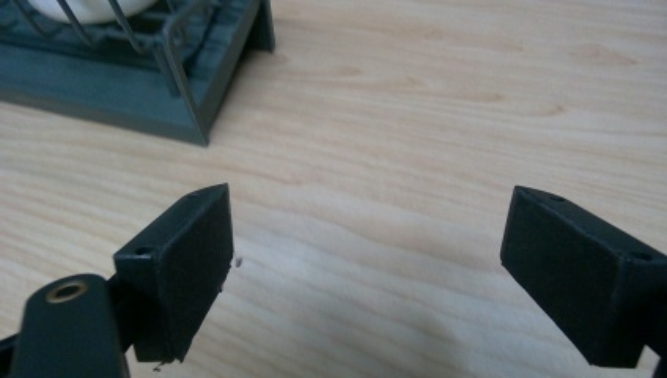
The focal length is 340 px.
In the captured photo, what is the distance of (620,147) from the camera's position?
0.173 m

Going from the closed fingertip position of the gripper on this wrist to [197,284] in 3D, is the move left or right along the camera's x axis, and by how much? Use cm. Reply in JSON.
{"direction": "left", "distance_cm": 3.9}

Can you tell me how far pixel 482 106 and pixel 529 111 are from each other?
2.6 centimetres

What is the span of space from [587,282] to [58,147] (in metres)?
0.229

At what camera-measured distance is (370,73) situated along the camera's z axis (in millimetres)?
215

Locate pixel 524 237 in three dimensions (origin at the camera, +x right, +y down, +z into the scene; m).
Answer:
(0.048, 0.012, 0.085)

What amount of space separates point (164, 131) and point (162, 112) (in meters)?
0.011

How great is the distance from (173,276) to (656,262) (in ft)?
0.289

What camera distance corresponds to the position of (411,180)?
6.40 inches

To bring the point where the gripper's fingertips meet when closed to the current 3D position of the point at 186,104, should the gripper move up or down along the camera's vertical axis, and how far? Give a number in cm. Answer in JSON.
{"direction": "up", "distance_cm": 4.6}

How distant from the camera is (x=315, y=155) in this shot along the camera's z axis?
0.173 metres

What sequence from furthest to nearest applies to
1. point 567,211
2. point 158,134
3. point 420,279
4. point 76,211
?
1. point 158,134
2. point 76,211
3. point 420,279
4. point 567,211

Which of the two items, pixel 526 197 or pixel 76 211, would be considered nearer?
pixel 526 197

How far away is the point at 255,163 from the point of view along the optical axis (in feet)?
0.561

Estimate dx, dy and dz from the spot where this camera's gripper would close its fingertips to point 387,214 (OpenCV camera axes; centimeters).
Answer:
(1.5, 0.5, 3.9)

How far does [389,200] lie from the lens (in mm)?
156

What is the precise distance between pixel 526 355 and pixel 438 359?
30mm

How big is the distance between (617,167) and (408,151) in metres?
0.101

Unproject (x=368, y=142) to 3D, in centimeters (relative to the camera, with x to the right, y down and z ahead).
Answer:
(1.9, -2.4, 17.9)

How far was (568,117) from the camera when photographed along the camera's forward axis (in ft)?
0.615

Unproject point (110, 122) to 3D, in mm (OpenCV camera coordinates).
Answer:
(-121, -36, 185)

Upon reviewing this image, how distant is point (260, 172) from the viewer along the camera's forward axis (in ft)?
0.549

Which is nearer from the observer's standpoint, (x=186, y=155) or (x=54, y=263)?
(x=54, y=263)

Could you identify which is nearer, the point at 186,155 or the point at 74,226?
the point at 74,226

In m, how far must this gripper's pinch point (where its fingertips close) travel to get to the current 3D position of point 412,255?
0.041

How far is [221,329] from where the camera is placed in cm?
12.2

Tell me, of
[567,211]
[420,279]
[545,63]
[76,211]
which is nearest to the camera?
[567,211]
